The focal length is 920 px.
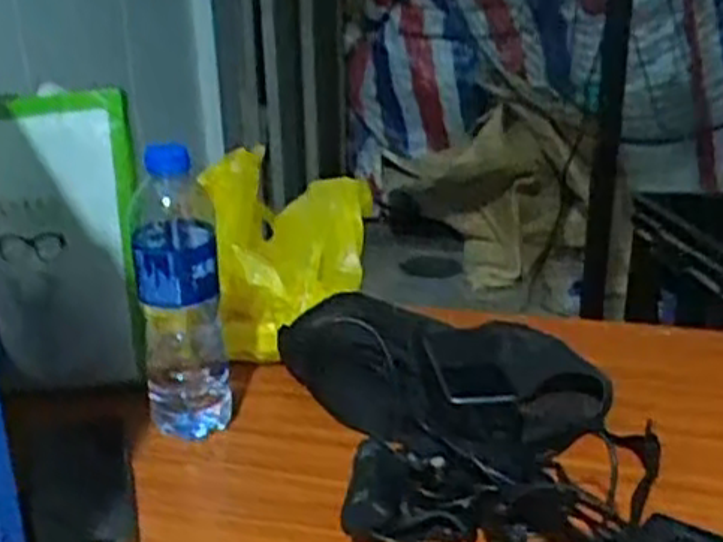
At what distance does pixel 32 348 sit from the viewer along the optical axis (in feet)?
2.567

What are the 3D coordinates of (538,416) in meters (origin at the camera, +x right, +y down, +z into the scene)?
(0.143, 0.118, 0.748)

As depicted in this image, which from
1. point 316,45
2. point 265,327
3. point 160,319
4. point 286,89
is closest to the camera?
point 160,319

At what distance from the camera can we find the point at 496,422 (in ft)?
2.368

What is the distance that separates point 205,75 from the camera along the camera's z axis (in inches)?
83.34

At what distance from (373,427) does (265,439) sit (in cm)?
9.4

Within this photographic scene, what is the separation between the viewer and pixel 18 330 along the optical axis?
30.82 inches

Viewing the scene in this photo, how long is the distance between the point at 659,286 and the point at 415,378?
0.575 m

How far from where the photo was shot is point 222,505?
2.172 ft

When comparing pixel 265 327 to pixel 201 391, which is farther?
pixel 265 327

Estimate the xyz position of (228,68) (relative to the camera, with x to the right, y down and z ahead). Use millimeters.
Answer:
(-294, -448, 2020)

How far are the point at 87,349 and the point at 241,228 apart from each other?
27.0 centimetres

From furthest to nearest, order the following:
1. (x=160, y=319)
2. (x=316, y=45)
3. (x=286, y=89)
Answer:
(x=286, y=89), (x=316, y=45), (x=160, y=319)

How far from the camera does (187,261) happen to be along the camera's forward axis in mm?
687

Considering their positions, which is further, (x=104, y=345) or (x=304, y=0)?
(x=304, y=0)

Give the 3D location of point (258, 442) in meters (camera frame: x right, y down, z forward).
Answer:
(-0.084, 0.139, 0.742)

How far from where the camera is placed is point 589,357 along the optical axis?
83.8cm

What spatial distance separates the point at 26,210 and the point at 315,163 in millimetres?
1247

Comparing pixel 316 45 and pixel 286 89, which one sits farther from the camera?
pixel 286 89

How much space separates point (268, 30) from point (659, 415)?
4.372ft

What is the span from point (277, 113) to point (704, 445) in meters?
1.402

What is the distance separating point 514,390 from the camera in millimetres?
773

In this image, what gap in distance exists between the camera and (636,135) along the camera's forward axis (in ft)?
5.305
